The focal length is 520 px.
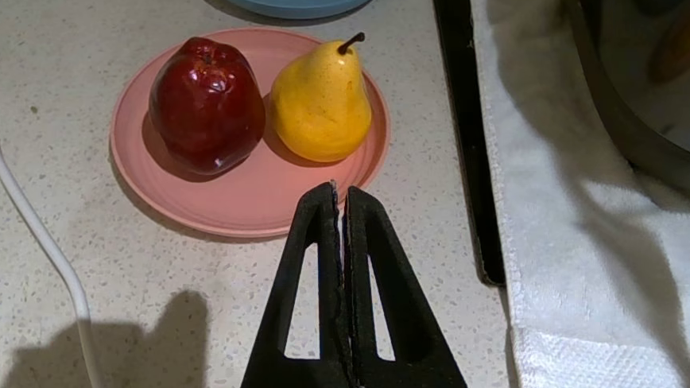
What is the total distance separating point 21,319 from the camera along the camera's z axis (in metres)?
0.307

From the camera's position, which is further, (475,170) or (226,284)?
(475,170)

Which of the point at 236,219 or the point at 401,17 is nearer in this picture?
the point at 236,219

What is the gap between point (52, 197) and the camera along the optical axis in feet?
1.206

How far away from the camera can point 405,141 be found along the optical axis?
435 millimetres

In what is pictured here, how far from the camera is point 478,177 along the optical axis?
415mm

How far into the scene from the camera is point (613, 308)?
0.350 metres

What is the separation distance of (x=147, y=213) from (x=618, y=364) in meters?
0.327

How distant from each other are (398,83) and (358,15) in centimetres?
10.5

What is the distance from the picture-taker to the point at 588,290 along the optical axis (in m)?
0.355

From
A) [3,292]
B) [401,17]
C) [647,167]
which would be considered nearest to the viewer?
[3,292]

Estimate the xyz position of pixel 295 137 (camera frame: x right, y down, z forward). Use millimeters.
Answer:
(-37, -40, 372)

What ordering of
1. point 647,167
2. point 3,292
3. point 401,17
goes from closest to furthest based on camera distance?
point 3,292
point 647,167
point 401,17

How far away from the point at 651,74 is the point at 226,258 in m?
0.301

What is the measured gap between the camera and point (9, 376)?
28.5 cm

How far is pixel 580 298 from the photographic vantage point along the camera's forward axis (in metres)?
0.352

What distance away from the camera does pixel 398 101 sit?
1.519ft

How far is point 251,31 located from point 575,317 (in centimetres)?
34.5

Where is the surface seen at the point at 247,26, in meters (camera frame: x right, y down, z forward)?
(-0.089, -0.150, 0.465)

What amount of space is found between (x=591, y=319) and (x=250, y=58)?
33.9cm

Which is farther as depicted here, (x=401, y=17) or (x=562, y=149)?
(x=401, y=17)

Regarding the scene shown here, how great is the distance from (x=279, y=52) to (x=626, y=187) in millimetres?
299

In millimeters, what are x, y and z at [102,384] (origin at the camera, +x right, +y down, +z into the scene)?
(-145, 114, 287)
